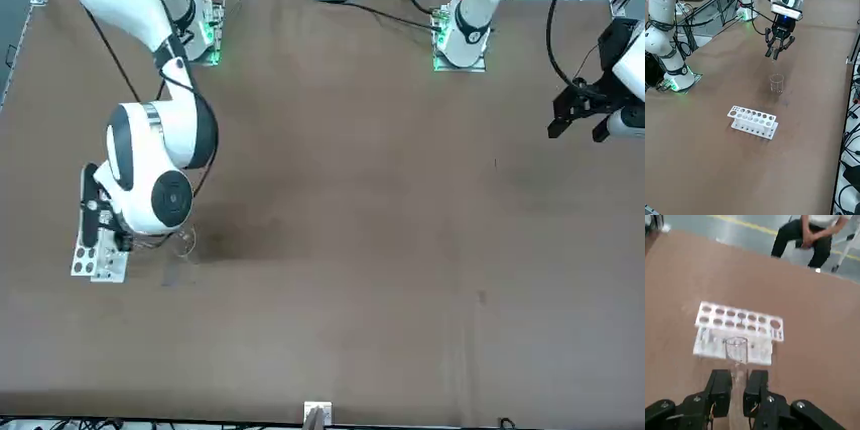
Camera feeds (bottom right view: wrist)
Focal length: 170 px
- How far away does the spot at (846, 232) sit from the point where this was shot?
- The depth is 3.44 metres.
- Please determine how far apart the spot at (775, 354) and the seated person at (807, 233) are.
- Roughly 1.48 metres in a straight line.
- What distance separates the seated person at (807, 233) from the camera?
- Roughly 1.60 metres.
